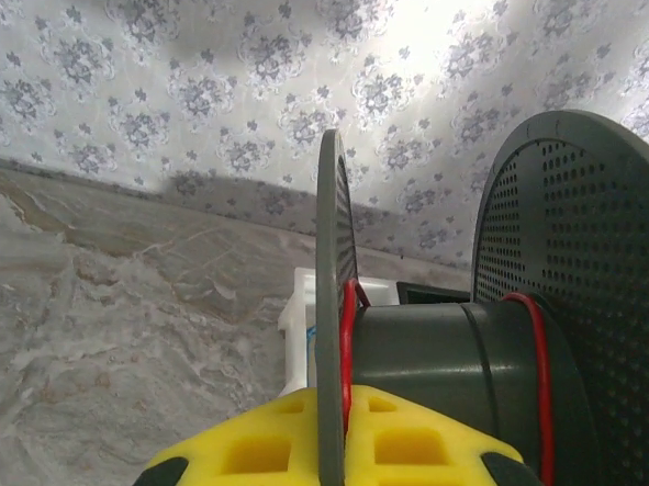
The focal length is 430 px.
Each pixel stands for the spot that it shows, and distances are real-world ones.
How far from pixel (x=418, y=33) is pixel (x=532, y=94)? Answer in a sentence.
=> My estimate is 14.2 centimeters.
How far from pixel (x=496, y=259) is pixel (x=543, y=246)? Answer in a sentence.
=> My estimate is 3.6 centimeters.
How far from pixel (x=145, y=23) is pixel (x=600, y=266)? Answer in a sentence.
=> My estimate is 41.2 centimeters.
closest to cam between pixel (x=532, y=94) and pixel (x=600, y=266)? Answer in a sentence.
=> The nearer one is pixel (x=600, y=266).
